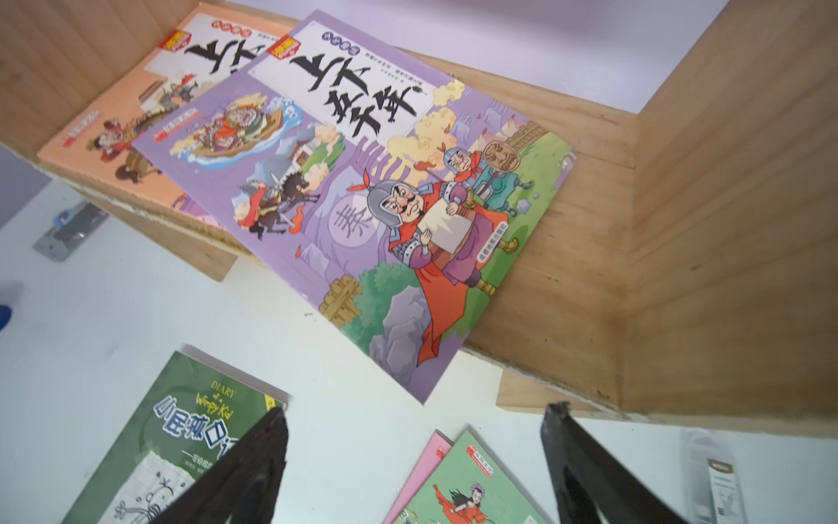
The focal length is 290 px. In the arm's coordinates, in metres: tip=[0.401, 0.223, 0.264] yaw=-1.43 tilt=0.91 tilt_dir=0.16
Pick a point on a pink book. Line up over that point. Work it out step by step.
Pink book: at (421, 472)
Going straight down, the gripper lands at: (417, 413)
Offset right in the picture ≈ 0.005 m
Offset up in the picture ≈ -0.050 m
Picture right, in the arm's axes = (cos(yaw), sin(yaw)) = (cos(-1.43), sin(-1.43)) = (0.140, -0.990)
Picture up, in the arm's axes = (-sin(yaw), cos(yaw)) = (0.990, 0.140)
Move = offset right × picture right + offset up × picture up = 0.005 × (0.140, -0.990) + (-0.050) × (0.990, 0.140) = (-0.049, -0.012) m
Target = tip + move = (0.401, 0.223) + (-0.049, -0.012) = (0.352, 0.211) m
Distance to move = √((-0.049)² + (-0.012)²) = 0.050 m
Lined up already (within 0.02 m)? 0.050 ≥ 0.02, so no
